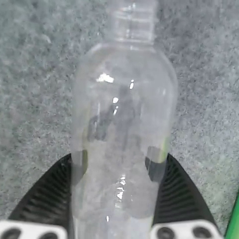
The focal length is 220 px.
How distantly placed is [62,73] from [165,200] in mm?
104

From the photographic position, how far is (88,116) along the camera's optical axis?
0.15 metres

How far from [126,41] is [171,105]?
0.191ft

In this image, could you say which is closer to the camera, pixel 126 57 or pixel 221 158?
pixel 126 57

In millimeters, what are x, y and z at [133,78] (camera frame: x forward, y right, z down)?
(149, 9, -27)

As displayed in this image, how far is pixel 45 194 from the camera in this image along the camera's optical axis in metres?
0.09

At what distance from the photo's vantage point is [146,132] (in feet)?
0.53

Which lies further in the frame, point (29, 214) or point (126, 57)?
point (126, 57)

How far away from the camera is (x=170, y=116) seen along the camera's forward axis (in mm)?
173

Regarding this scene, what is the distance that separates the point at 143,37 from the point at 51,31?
59mm

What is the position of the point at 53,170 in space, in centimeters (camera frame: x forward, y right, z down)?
(11.0, -3.2, 2.5)

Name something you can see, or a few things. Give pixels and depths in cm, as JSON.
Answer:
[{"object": "bottle", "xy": [123, 124], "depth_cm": 15.4}]

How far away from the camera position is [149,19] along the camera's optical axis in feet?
0.49

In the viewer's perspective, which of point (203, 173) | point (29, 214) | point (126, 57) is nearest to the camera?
point (29, 214)

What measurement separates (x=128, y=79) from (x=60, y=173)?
0.244ft

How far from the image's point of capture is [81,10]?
0.14 metres

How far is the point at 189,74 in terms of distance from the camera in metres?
0.17

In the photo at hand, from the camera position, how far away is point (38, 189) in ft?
0.31
